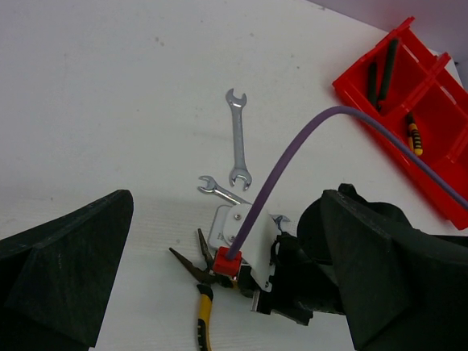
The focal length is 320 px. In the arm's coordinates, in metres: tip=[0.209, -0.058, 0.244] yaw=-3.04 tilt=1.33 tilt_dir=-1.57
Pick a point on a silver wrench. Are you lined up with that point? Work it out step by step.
Silver wrench: pixel (237, 104)
Going straight down, the gripper lands at: (153, 260)
Offset right in the image ≈ 0.105 m
Offset up in the image ≈ 0.244 m
Image right, in the arm's axes = (cos(yaw), sin(yaw)) = (cos(-3.04), sin(-3.04)) = (-0.995, -0.101)
Image up, in the arm's axes = (-sin(yaw), cos(yaw)) = (0.101, -0.995)
Move = offset right · image right + offset up · image up = 0.105 · (-0.995, -0.101) + 0.244 · (0.101, -0.995) = (-0.080, -0.253) m
New position = tip + move = (0.209, -0.058) + (-0.080, -0.253) = (0.129, -0.311) m
Length of the move = √((-0.080)² + (-0.253)²) = 0.265 m
Lined up (within 0.02 m)? 0.265 ≥ 0.02, so no
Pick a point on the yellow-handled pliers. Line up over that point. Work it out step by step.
Yellow-handled pliers: pixel (206, 276)
Going straight down, the gripper lands at: (153, 260)
Offset right in the image ≈ 0.064 m
Offset up in the image ≈ -0.017 m
Image right, in the arm's axes = (cos(yaw), sin(yaw)) = (cos(-3.04), sin(-3.04)) = (-0.995, -0.101)
Image up, in the arm's axes = (-sin(yaw), cos(yaw)) = (0.101, -0.995)
Move = offset right · image right + offset up · image up = 0.064 · (-0.995, -0.101) + (-0.017) · (0.101, -0.995) = (-0.065, 0.010) m
New position = tip + move = (0.209, -0.058) + (-0.065, 0.010) = (0.144, -0.048) m
Length of the move = √((-0.065)² + 0.010²) = 0.066 m
Lined up already (within 0.02 m)? 0.066 ≥ 0.02, so no
